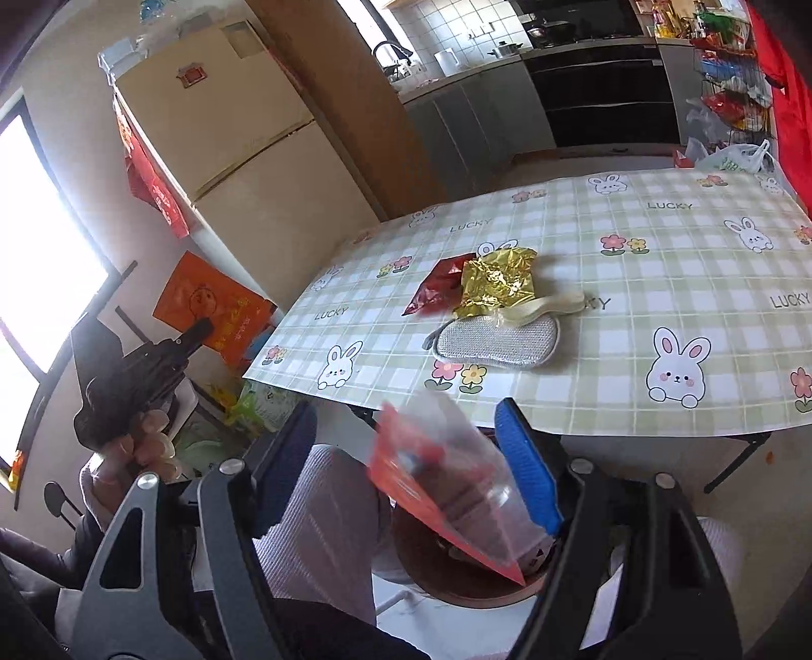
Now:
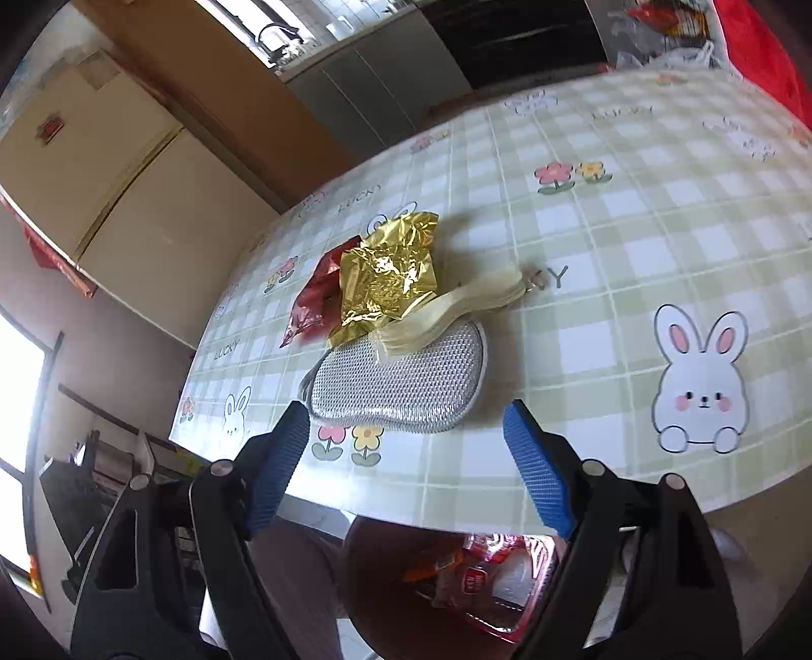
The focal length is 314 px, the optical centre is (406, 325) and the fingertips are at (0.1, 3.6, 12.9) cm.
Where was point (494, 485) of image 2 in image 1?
[555, 406]
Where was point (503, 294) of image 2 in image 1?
[573, 306]
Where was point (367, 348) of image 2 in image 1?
[483, 321]
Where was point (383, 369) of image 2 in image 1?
[495, 334]
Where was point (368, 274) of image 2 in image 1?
[482, 279]
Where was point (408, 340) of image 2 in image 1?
[515, 319]
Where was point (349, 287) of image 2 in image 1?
[468, 284]
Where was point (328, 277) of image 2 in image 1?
[451, 275]
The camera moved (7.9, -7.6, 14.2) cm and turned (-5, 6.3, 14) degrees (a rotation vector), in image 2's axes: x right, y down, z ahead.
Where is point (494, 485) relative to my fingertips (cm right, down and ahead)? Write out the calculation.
Same point in image 1: (555, 406)
Lens distortion: too large to triangulate
Depth by eye: about 16.7 cm
Right of the camera: about 5.3 cm
Down from the camera: about 9.7 cm
Offset = (right, down, depth) - fingertips = (5.3, 9.7, 16.7) - (0.1, 3.6, 12.9) = (5.2, 6.1, 3.8) cm
Between the fingers? no
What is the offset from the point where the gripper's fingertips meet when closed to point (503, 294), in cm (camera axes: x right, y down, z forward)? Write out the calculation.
Same point in image 1: (573, 306)
Lens distortion: too large to triangulate
Depth by eye: about 21.7 cm
Right of the camera: about 7.0 cm
Down from the camera: about -2.2 cm
Offset = (right, down, depth) - fingertips = (7.0, -2.2, 21.7) - (0.1, 3.6, 12.9) = (6.9, -5.8, 8.8) cm
Between the fingers? no
